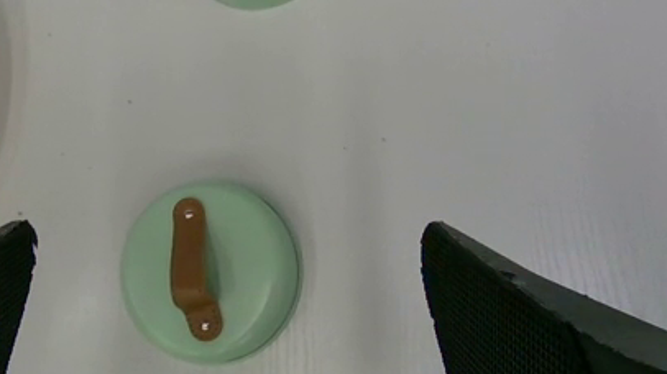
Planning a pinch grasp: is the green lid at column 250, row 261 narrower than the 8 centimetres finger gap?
No
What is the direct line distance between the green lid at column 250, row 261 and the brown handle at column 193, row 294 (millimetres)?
38 millimetres
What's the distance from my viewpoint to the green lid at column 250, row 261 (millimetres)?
362 millimetres
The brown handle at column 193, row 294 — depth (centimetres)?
34.7 centimetres
